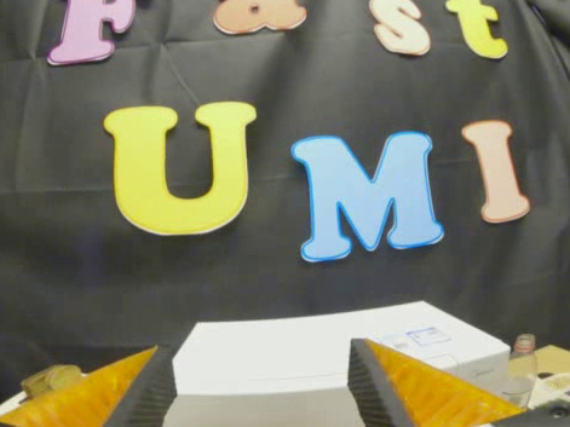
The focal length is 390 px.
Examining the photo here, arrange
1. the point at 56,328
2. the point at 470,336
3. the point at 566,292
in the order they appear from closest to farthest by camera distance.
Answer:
the point at 470,336, the point at 56,328, the point at 566,292

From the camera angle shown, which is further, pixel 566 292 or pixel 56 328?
pixel 566 292

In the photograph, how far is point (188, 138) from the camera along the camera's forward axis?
88.4cm

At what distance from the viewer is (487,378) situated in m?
0.398

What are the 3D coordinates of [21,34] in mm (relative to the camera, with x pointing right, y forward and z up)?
(-735, 778, 550)

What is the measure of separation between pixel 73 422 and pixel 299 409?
0.353m

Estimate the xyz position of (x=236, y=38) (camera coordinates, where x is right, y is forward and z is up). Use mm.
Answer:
(-129, 952, 545)

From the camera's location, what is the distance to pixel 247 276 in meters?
0.869

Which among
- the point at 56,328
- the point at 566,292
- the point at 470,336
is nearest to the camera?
the point at 470,336

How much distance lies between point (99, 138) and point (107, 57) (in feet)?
0.880

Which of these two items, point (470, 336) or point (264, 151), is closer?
point (470, 336)

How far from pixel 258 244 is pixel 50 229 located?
482 millimetres

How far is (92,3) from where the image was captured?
855 millimetres

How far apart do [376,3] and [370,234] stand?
785 mm

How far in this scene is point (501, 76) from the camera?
1.032 metres

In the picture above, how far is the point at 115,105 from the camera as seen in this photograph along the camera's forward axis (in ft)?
2.774

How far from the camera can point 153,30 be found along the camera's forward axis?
2.968 ft

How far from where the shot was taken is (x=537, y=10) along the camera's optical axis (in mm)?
1063

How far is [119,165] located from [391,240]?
681mm

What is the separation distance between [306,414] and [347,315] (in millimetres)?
305

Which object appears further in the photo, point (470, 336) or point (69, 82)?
point (69, 82)

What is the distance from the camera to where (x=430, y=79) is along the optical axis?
0.992 m

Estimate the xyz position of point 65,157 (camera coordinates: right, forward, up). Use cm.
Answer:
(-51.0, 78.8, 13.8)
